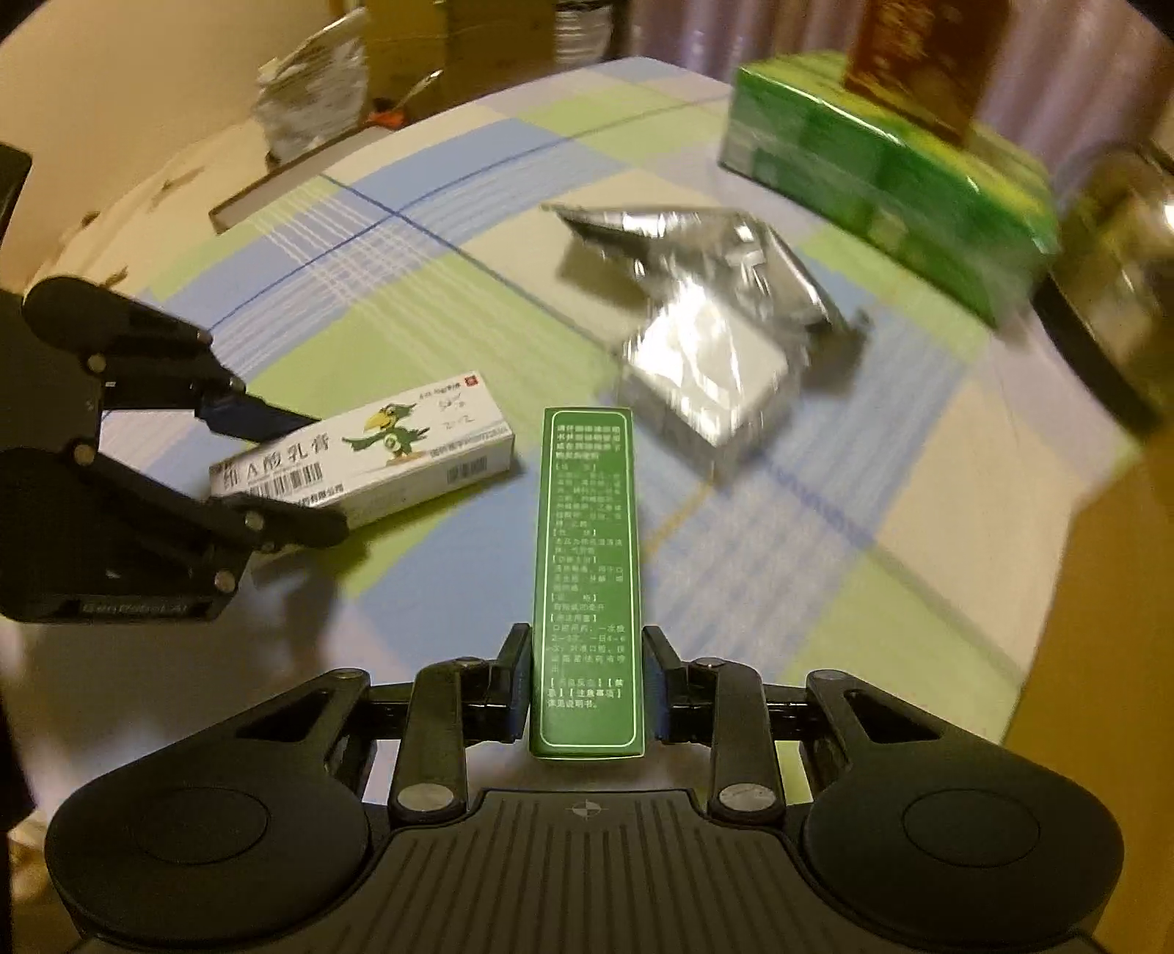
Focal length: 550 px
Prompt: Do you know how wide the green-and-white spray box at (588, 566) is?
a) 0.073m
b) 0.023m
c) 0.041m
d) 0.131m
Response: b

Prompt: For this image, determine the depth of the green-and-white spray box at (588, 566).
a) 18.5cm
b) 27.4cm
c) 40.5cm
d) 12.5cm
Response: d

